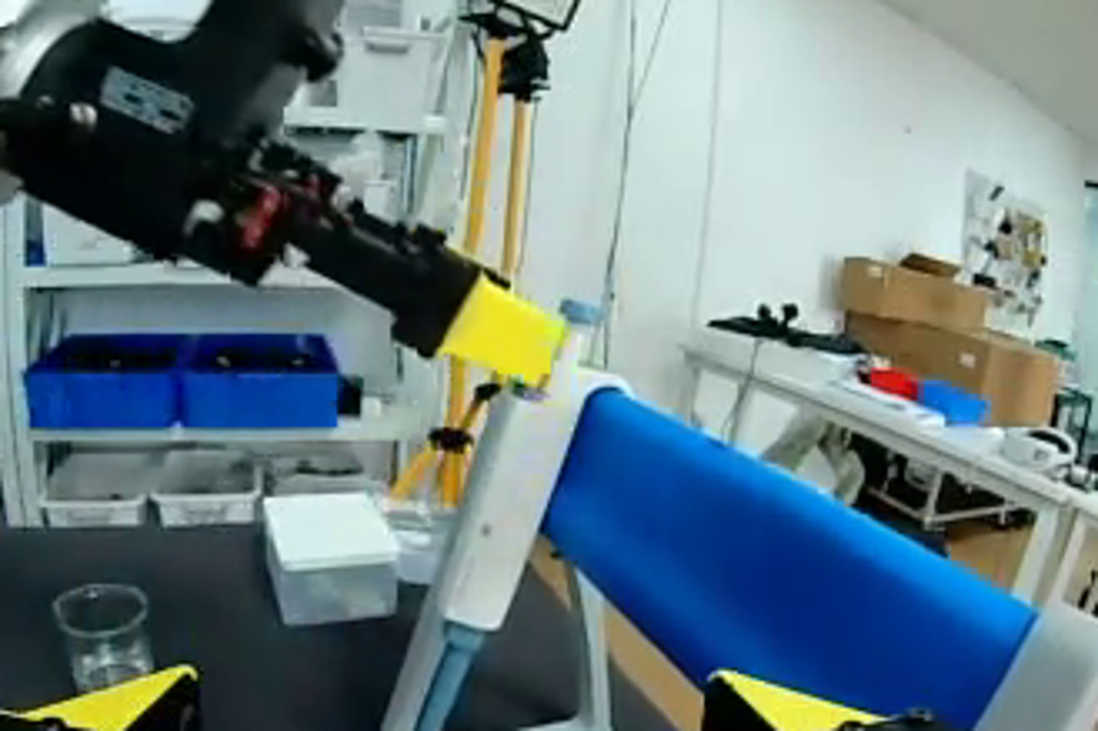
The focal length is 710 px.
**How wide do my fingers need to spread to hold the white box seen at (328, 539)?**
105 mm

**How far do you reckon the blue roll seen at (735, 569) is from the white box seen at (328, 539)?**
446 mm

**Depth to the white box seen at (328, 539), please.**
593 mm

